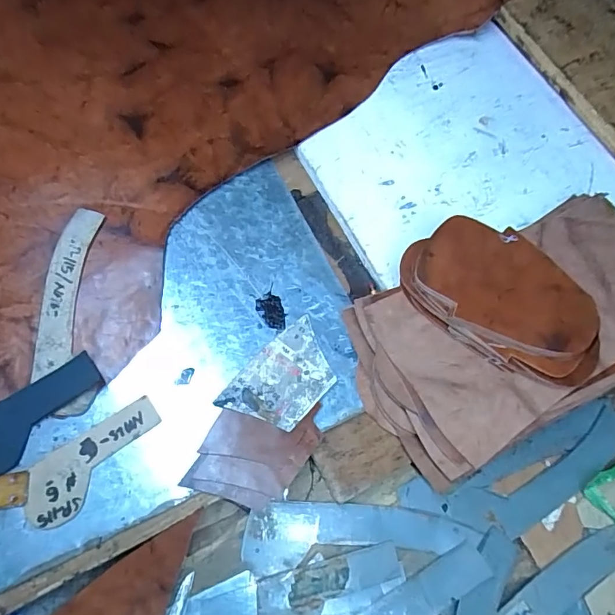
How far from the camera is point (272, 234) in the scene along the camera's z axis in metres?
0.490

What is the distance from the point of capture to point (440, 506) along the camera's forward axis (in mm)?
421

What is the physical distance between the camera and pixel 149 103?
1.755 ft

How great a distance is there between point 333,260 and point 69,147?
32.0 cm

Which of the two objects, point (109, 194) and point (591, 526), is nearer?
point (591, 526)

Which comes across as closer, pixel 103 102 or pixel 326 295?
pixel 326 295

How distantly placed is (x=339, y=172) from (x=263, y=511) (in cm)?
36.0

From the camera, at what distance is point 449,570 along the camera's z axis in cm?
39.7

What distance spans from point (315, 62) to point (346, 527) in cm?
52.6

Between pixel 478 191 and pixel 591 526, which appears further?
pixel 478 191

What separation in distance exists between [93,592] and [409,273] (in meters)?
0.374

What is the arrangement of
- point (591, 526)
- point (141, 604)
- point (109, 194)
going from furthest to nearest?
point (109, 194) > point (591, 526) > point (141, 604)

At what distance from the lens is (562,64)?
1.792 ft

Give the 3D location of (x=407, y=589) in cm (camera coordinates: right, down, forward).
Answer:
(8.7, 24.6, 39.1)

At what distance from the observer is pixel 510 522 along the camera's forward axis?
1.376ft

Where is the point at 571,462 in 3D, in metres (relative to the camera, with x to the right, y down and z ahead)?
(0.257, 0.151, 0.444)

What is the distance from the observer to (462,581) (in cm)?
39.0

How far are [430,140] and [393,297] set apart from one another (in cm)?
22.7

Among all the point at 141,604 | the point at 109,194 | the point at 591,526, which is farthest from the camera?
the point at 109,194

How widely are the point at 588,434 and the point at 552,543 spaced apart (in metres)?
0.112

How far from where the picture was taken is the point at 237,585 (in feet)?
1.247

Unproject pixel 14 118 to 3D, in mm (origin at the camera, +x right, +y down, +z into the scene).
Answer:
(-328, -212, 504)

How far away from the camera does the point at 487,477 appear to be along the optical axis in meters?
0.433
